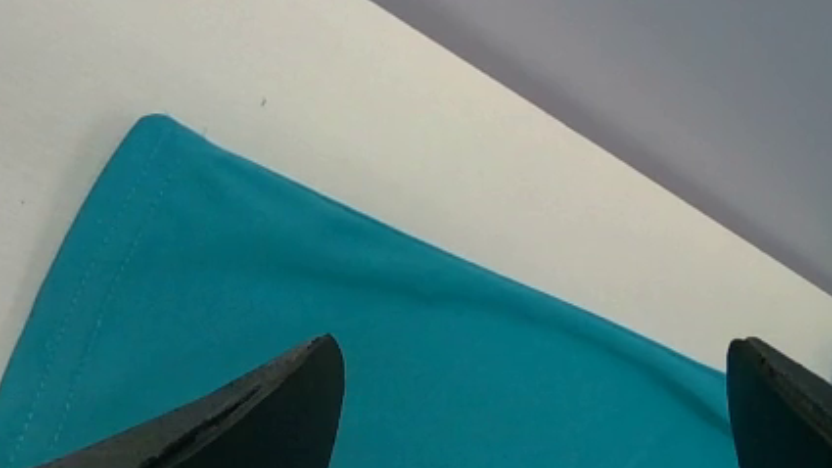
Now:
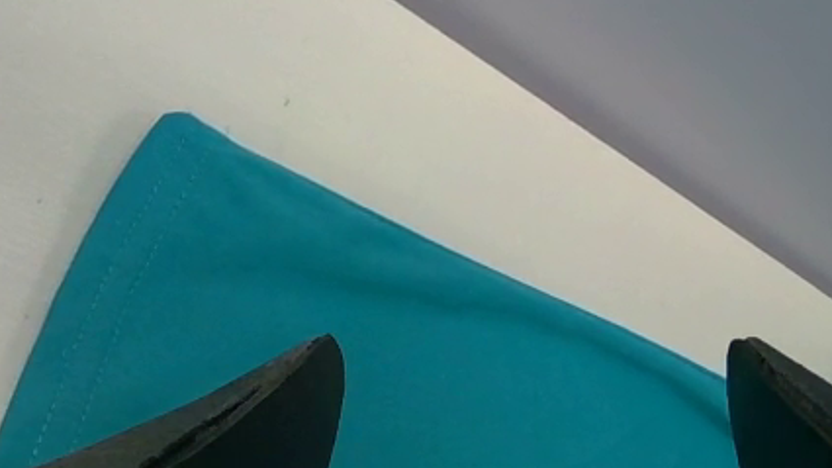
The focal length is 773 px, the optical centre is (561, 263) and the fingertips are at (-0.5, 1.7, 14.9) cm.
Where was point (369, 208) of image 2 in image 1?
[344, 203]
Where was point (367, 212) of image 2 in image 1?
[342, 207]
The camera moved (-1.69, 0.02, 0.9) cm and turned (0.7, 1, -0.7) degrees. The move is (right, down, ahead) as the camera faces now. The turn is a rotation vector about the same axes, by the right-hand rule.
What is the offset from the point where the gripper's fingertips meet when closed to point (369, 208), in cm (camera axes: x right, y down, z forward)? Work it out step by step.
Same point in image 1: (344, 203)
Lens distortion: small
Without the rotation = (344, 203) rotated by (-0.7, -1, 0.7) degrees = (330, 209)
Shift in x = 330 - 369 = -39 px
Pixels from centre = 330 - 561 = -231 px
Depth = (focal length * move right - pixels from centre * move ahead) / shift = (773 * (-1.69) - (-231) * 0.9) / (-39) = (-1306.37 - (-207.9)) / (-39) = -1098.47 / (-39) = 28.2 cm
Right of the camera = (x - centre x) * depth / focal length = (369 - 561) * 28.2 / 773 = -7.0 cm
Down from the camera = (y - centre y) * depth / focal length = (208 - 263) * 28.2 / 773 = -2.0 cm
From the fingertips = (right, down, depth) - fingertips = (-7.0, -2.0, 28.2) - (-0.5, 1.7, 14.9) = (-6.5, -3.7, 13.3) cm
Between the fingers? no
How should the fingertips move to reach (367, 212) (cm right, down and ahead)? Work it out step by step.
Same point in image 1: (342, 207)
Lens distortion: small
Without the rotation = (342, 207) rotated by (-0.7, -1, 0.7) degrees = (328, 213)
Shift in x = 328 - 367 = -39 px
Pixels from centre = 328 - 561 = -233 px
Depth = (focal length * move right - pixels from centre * move ahead) / shift = (773 * (-1.69) - (-233) * 0.9) / (-39) = (-1306.37 - (-209.7)) / (-39) = -1096.67 / (-39) = 28.1 cm
Right of the camera = (x - centre x) * depth / focal length = (367 - 561) * 28.1 / 773 = -7.1 cm
Down from the camera = (y - centre y) * depth / focal length = (212 - 263) * 28.1 / 773 = -1.9 cm
From the fingertips = (right, down, depth) - fingertips = (-7.1, -1.9, 28.1) - (-0.5, 1.7, 14.9) = (-6.6, -3.6, 13.2) cm
Between the fingers? no
